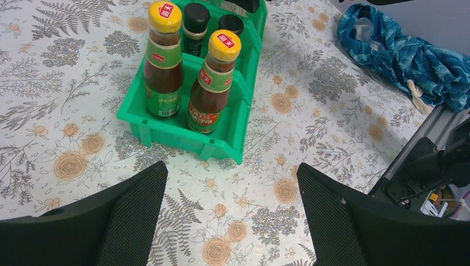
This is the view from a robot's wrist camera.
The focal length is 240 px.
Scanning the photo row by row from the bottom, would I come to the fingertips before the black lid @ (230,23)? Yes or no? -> Yes
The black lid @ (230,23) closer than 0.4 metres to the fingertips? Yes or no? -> Yes
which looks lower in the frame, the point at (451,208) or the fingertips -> The point at (451,208)
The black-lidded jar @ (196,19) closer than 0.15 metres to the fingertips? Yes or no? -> No
